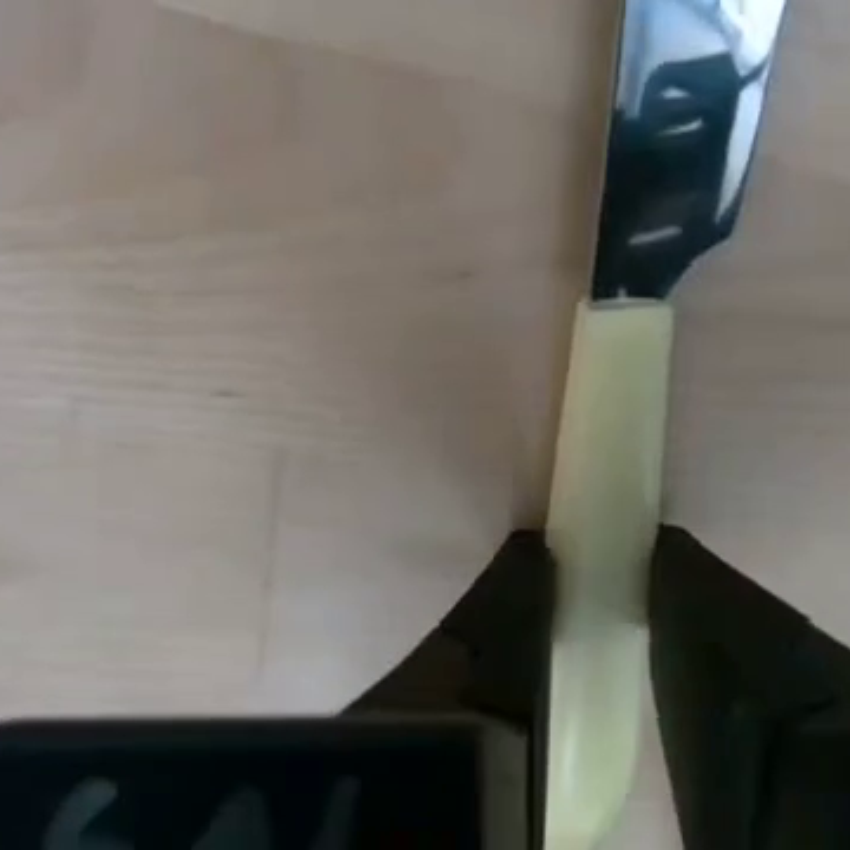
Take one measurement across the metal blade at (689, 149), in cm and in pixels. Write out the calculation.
Real size ≈ 1.3 cm
Opposite edges: (610, 141), (751, 156)
Apparent size = √((751 − 610)² + (156 − 141)²) = 142 px
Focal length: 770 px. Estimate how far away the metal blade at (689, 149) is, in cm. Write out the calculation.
Distance from the camera = focal length × real size ÷ apparent size = 770 × 1.3 ÷ 142 = 7.0 cm
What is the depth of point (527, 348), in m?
0.08
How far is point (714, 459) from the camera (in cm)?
8.7
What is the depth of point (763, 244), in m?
0.07
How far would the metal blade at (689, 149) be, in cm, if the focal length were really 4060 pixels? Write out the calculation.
Distance from the camera = focal length × real size ÷ apparent size = 4060 × 1.3 ÷ 142 = 37.2 cm
